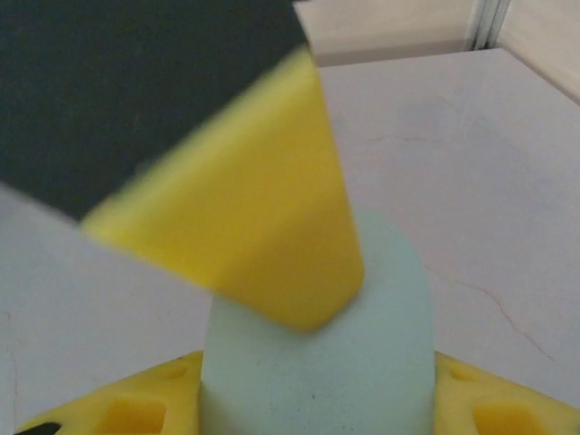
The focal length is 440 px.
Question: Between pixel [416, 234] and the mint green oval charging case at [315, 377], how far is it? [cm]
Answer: 34.9 cm

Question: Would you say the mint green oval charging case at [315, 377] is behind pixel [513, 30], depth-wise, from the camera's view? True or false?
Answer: false

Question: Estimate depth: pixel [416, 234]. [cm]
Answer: 39.8 cm

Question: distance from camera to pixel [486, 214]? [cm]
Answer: 41.5 cm

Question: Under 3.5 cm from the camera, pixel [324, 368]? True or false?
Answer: false

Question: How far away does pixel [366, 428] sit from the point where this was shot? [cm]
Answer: 6.4 cm

